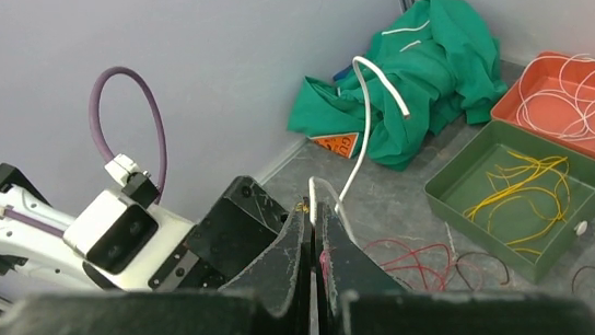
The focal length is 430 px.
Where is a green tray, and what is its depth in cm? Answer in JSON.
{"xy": [459, 185], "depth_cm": 70.8}
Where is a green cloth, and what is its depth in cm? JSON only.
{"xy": [445, 76], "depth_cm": 73.6}
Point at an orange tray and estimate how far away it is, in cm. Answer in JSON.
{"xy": [552, 114], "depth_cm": 73.4}
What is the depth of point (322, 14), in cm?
89.2
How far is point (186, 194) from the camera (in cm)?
87.7
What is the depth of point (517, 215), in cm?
63.9
